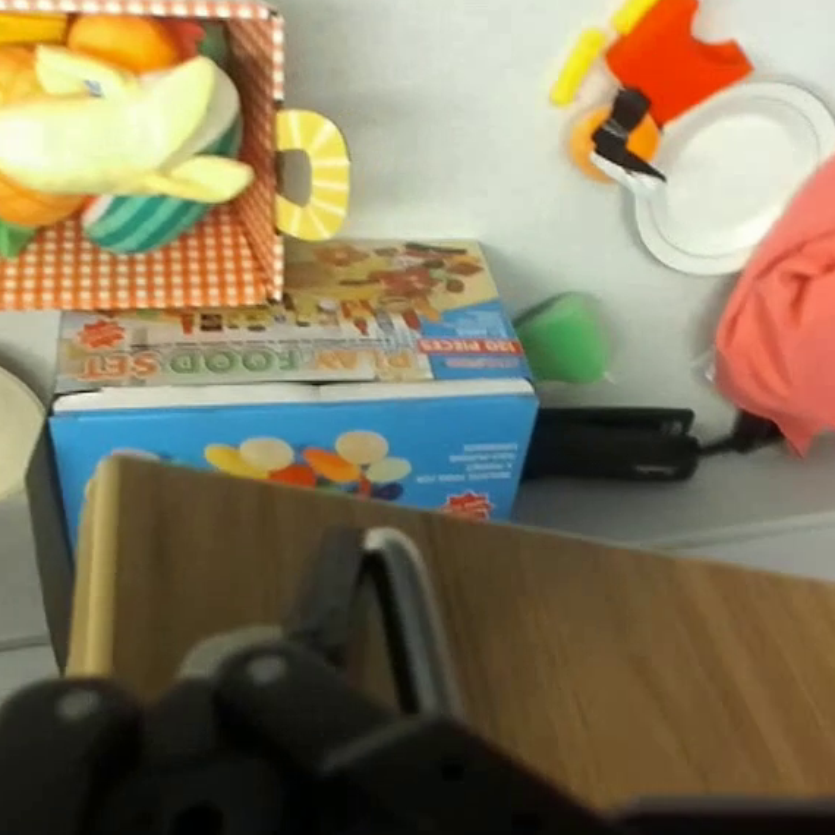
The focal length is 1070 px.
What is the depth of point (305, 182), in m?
0.606
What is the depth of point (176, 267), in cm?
64.5
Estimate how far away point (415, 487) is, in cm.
66.8
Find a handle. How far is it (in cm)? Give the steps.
Pixel: (306, 132)
Endpoints: (313, 113), (313, 240)
Size in the image = 240 − 113 = 127 px
True size ≈ 7.3 cm
Depth = focal length × true size ÷ size in the image = 1070 × 7.3 ÷ 127 = 61.5 cm
